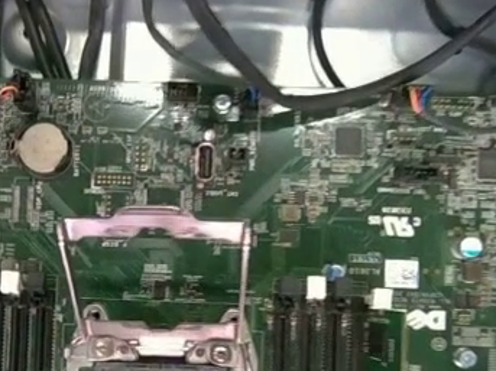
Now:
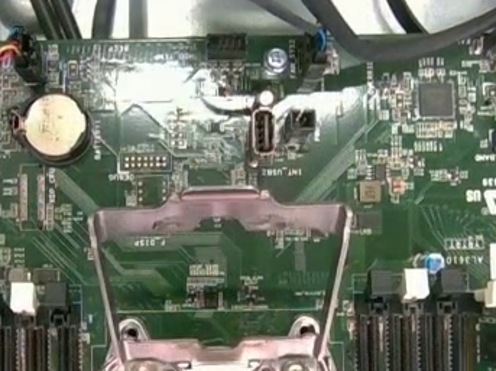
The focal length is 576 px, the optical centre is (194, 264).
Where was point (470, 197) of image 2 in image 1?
[372, 221]
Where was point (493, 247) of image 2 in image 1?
[388, 262]
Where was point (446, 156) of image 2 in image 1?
[354, 187]
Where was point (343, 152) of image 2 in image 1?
[271, 180]
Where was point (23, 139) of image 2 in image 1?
[18, 157]
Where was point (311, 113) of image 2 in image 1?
[245, 149]
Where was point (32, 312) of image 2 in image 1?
[17, 294]
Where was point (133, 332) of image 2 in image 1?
[97, 314]
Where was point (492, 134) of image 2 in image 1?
[393, 172]
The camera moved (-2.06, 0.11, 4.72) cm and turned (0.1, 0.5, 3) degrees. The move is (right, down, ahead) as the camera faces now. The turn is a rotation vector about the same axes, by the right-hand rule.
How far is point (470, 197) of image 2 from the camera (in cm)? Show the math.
In image 1: (372, 221)
Lens distortion: small
Without the rotation = (372, 221) rotated by (-0.1, -0.5, -3) degrees = (364, 213)
Parallax in x = 364 - 470 = -106 px
Pixels from centre = 364 - 194 = 170 px
Depth = (focal length * move right - pixels from centre * move ahead) / parallax = (576 * (-2.06) - 170 * 4.72) / (-106) = (-1186.56 - 802.4) / (-106) = -1988.96 / (-106) = 18.8 cm
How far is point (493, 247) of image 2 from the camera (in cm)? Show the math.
In image 1: (388, 262)
Lens distortion: small
Without the rotation = (388, 262) rotated by (-0.1, -0.5, -3) degrees = (382, 253)
Parallax in x = 382 - 493 = -111 px
Pixels from centre = 382 - 194 = 188 px
Depth = (focal length * move right - pixels from centre * move ahead) / parallax = (576 * (-2.06) - 188 * 4.72) / (-111) = (-1186.56 - 887.36) / (-111) = -2073.92 / (-111) = 18.7 cm
